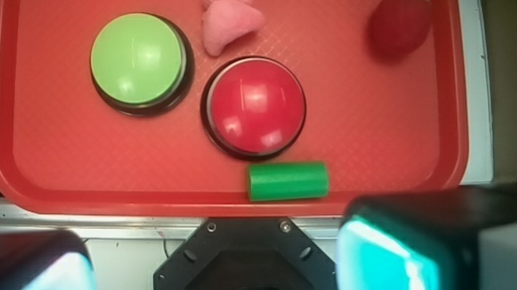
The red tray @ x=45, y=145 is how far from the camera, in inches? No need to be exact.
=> ~11 in
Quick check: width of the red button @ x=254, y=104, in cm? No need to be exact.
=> ~8 cm
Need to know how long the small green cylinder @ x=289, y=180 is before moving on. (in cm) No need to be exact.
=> ~6 cm
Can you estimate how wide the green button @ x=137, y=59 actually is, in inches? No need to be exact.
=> ~3 in
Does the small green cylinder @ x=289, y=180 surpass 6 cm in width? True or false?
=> false
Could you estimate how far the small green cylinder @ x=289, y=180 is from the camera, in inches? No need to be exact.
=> ~10 in
